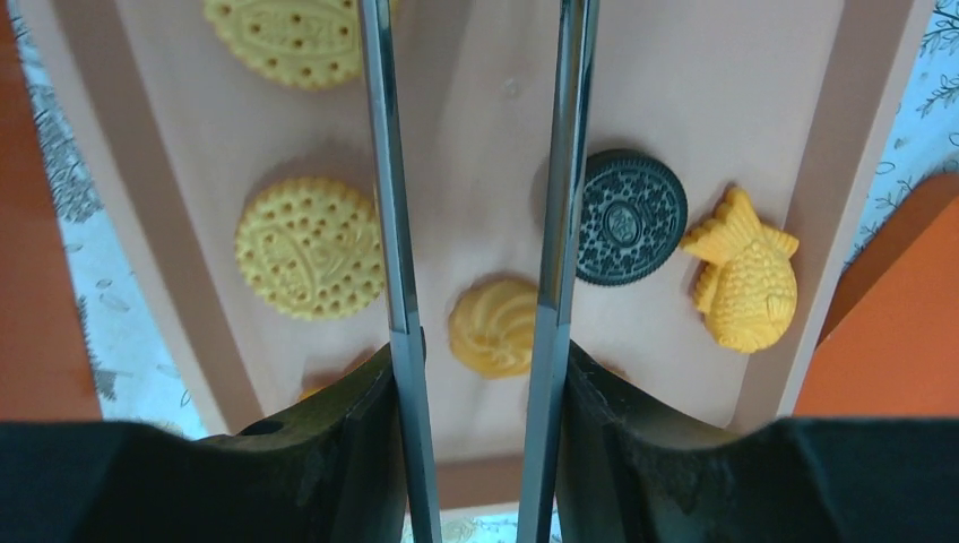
When shrinking the frame from the right edge only, which survives the crop longest, the golden cookie @ (308, 231) or the black cookie @ (633, 195)?
Answer:
the golden cookie
Which direction would be a mistaken instruction for sliding from the black cookie @ (633, 195) over to the golden cookie @ (308, 231) in this image, right or left?
Answer:
right
